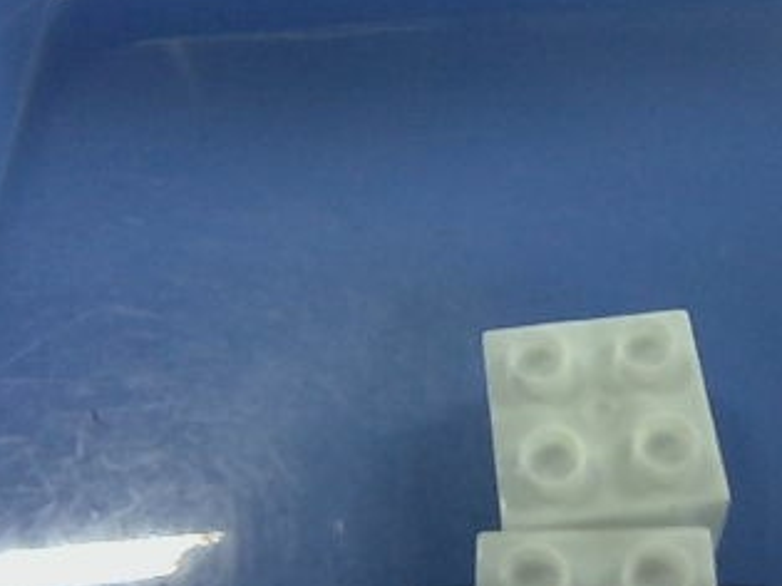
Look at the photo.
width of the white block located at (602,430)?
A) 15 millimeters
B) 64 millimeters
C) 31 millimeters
C
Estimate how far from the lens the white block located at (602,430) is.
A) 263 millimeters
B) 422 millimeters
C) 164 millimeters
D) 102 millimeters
C
